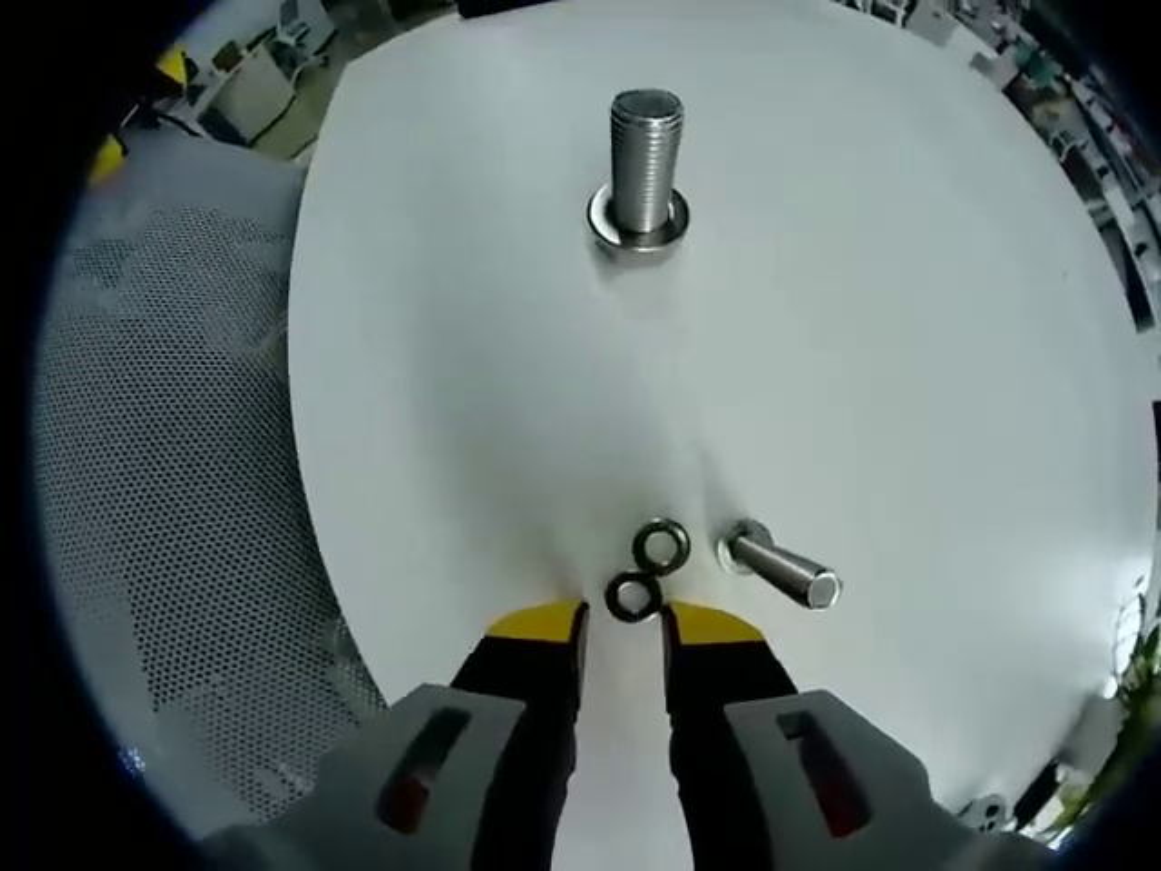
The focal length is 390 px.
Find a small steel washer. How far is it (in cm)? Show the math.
Location: (666, 527)
Opposite edges: (634, 559), (686, 533)
Span in the image = sqrt((686 - 634)^2 + (559 - 533)^2) = 58 px
Actual span ≈ 1.9 cm
Depth = focal length * actual span / span in the image = 390 * 1.9 / 58 = 12.8 cm
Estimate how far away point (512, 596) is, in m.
0.12
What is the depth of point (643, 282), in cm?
13.1
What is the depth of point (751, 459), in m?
0.12
